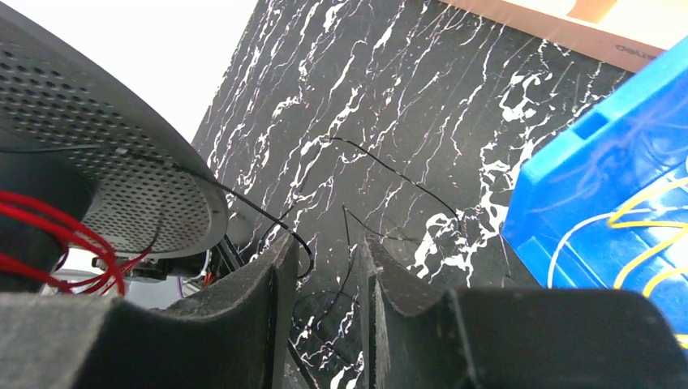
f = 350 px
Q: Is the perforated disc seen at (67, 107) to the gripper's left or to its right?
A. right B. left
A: B
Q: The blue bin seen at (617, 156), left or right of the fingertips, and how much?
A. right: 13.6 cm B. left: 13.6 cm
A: A
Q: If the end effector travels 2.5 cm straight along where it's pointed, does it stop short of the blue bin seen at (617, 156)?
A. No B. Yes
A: B
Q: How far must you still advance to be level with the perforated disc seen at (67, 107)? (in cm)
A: 0.6 cm
